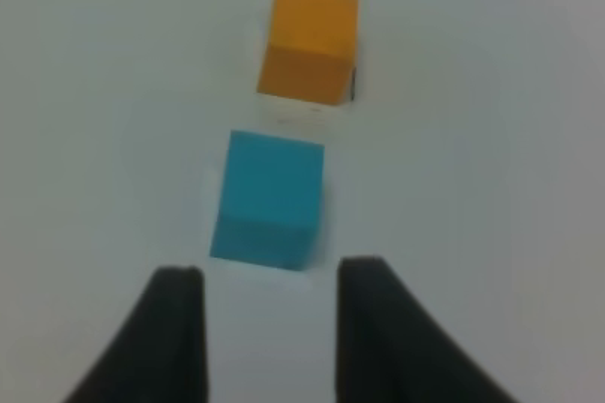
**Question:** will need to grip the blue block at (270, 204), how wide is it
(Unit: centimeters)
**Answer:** 3.9 centimeters

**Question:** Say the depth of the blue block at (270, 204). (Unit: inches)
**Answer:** 14.2 inches

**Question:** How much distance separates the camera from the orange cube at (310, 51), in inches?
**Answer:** 16.0 inches

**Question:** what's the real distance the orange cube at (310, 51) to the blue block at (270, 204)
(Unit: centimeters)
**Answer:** 8.1 centimeters

